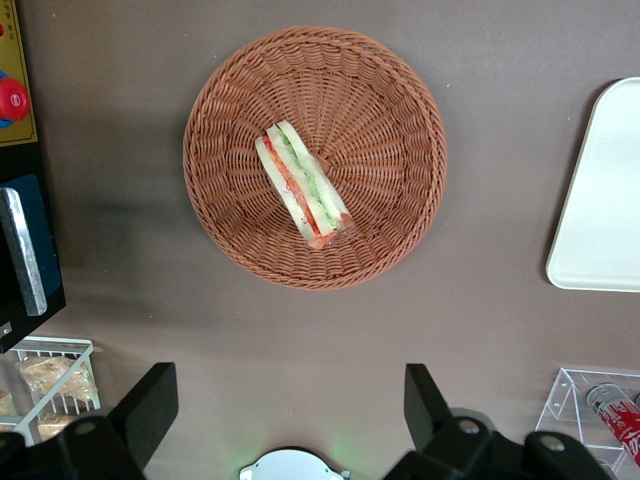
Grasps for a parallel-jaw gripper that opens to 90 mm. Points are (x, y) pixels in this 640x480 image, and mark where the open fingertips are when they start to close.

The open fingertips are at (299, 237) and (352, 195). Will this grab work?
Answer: Yes

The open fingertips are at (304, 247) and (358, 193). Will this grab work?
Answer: Yes

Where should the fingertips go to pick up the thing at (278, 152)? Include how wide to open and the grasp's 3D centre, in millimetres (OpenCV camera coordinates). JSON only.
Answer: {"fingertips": [[282, 215], [335, 174]], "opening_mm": 72, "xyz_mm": [-15, -52, 407]}

